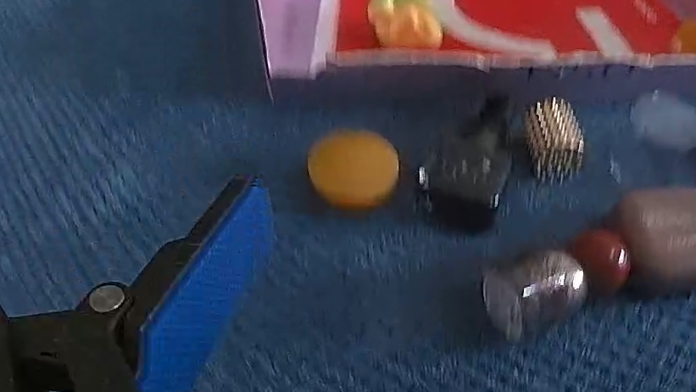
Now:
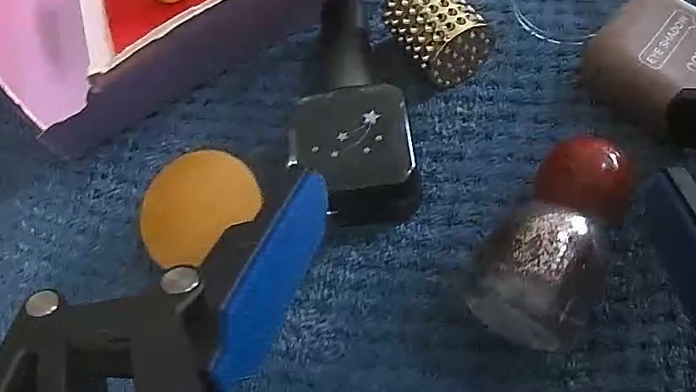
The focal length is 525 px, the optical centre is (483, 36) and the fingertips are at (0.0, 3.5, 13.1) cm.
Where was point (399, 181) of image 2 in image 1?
[483, 204]
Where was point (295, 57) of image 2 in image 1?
[457, 117]
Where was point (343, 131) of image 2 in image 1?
[467, 165]
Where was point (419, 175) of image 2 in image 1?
[497, 213]
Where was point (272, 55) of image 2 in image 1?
[443, 109]
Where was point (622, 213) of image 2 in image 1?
[604, 295]
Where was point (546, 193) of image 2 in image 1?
[567, 250]
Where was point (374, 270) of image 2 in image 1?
[438, 250]
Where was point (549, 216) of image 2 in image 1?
[560, 260]
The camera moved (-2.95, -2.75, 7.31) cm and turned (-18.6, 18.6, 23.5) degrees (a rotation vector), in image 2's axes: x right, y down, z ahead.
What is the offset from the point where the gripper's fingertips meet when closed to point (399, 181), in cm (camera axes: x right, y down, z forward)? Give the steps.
Match in image 1: (483, 204)
Lens distortion: small
Without the rotation = (483, 204) rotated by (18.6, -18.6, -23.5) degrees = (347, 55)
Parallax in y = 55 - 181 = -126 px
Pixels from centre = 55 - 36 = 19 px
Depth = (focal length * move down - pixels from centre * move ahead) / parallax = (525 * (-2.75) - 19 * 7.31) / (-126) = (-1443.75 - 138.89) / (-126) = -1582.64 / (-126) = 12.6 cm
Right of the camera ~ -2.1 cm
Down from the camera ~ 3.6 cm
Offset = (right, down, depth) - fingertips = (-2.1, 3.6, 12.6) - (0.0, 3.5, 13.1) = (-2.1, 0.1, -0.5) cm
Between the fingers? maybe
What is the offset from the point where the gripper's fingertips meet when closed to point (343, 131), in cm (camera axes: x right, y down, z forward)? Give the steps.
Match in image 1: (467, 165)
Lens distortion: small
Without the rotation = (467, 165) rotated by (18.6, -18.6, -23.5) degrees = (315, 29)
Parallax in y = 29 - 131 = -102 px
Pixels from centre = 29 - 36 = -7 px
Depth = (focal length * move down - pixels from centre * move ahead) / parallax = (525 * (-2.75) - (-7) * 7.31) / (-102) = (-1443.75 - (-51.17)) / (-102) = -1392.58 / (-102) = 13.7 cm
Right of the camera ~ -3.8 cm
Down from the camera ~ 2.5 cm
Offset = (right, down, depth) - fingertips = (-3.8, 2.5, 13.7) - (0.0, 3.5, 13.1) = (-3.8, -1.0, 0.6) cm
Between the fingers? maybe
